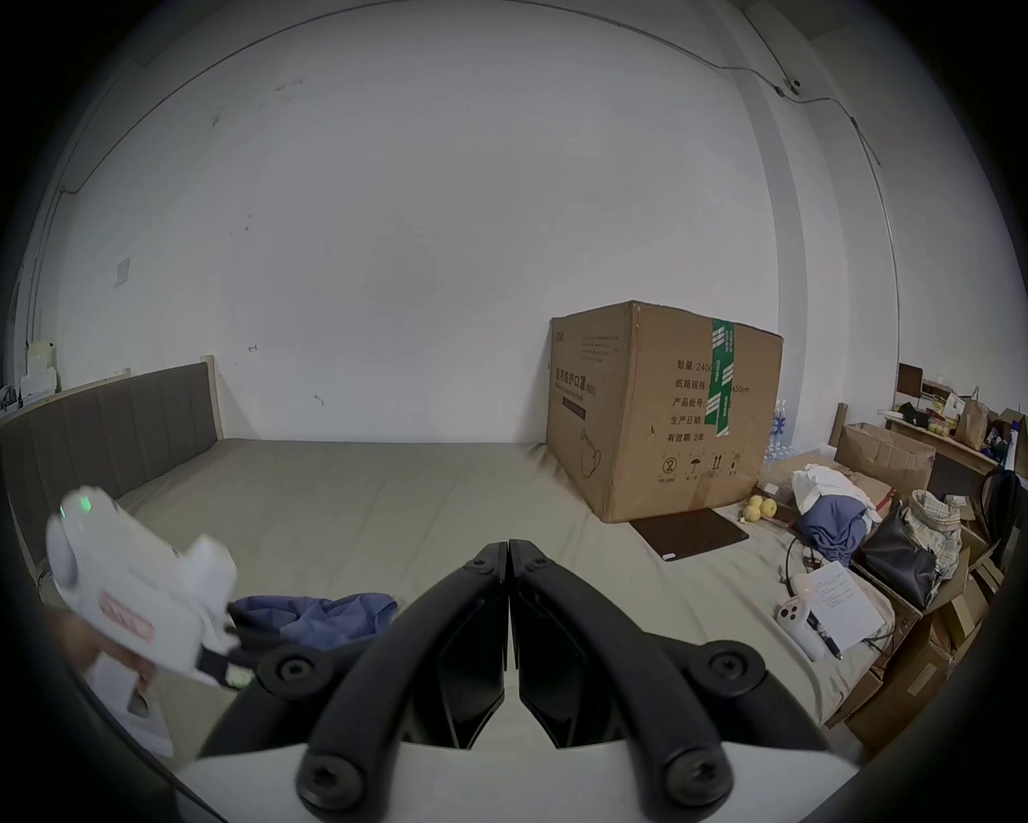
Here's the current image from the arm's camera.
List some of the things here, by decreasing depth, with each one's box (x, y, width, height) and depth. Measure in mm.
1. large cardboard box: [547, 302, 235, 220]; 609 mm
2. dark brown flat board: [631, 508, 118, 54]; 590 mm

